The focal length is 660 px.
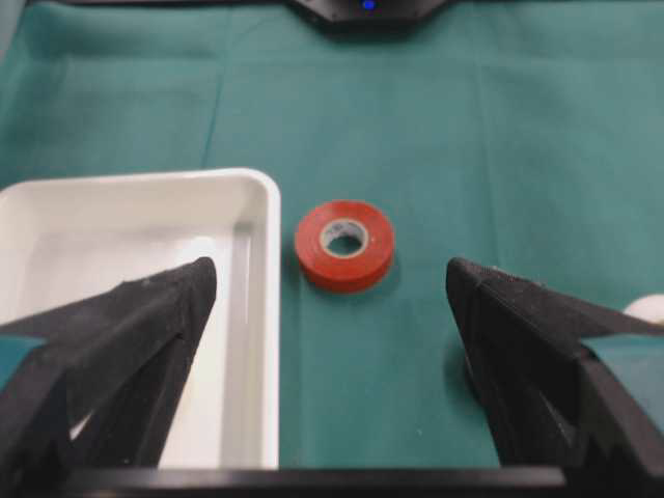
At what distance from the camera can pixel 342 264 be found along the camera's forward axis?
0.482 m

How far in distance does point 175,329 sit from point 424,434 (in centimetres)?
31.8

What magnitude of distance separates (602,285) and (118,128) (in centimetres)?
42.8

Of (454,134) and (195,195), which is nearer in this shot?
(195,195)

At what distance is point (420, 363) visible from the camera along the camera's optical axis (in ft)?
1.488

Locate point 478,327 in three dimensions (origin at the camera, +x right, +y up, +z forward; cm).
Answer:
(3.3, -1.8, 14.0)

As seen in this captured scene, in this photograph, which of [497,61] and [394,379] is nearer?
[394,379]

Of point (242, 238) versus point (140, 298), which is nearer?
point (140, 298)

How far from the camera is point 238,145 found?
1.894ft

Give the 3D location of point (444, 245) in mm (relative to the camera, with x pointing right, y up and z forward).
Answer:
(94, -1, 509)

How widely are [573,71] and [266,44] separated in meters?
0.294

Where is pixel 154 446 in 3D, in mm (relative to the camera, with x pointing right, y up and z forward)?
(-33, -40, 130)

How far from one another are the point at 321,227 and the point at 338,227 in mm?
14

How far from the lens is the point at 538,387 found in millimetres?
107

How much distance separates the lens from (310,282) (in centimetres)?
49.6

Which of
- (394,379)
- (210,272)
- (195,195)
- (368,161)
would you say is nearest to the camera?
(210,272)

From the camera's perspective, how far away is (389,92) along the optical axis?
0.606 m

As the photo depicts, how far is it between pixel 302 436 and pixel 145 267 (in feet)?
0.597

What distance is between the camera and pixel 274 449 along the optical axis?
15.11 inches

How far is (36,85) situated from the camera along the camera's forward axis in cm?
63.4

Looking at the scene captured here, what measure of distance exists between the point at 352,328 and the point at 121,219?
20.5 cm

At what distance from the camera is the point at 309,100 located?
0.605m

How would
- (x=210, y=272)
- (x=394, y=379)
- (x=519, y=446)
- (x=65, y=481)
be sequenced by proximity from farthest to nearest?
(x=394, y=379), (x=210, y=272), (x=519, y=446), (x=65, y=481)
